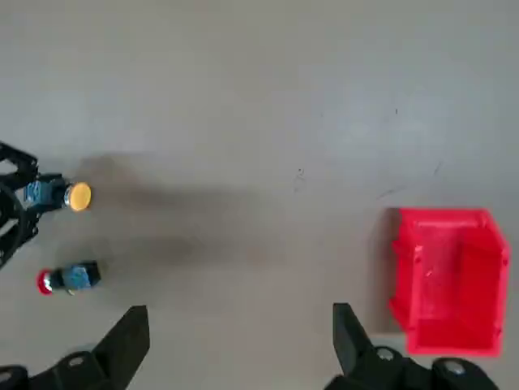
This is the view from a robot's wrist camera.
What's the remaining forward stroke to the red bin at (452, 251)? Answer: about 0.284 meters
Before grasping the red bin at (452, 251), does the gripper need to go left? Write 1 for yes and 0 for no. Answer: 0
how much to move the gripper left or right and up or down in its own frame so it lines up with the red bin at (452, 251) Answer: right by 0.281 meters, down by 0.057 meters
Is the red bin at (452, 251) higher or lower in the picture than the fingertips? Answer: higher
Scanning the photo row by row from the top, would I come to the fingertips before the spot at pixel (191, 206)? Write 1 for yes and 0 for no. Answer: 0
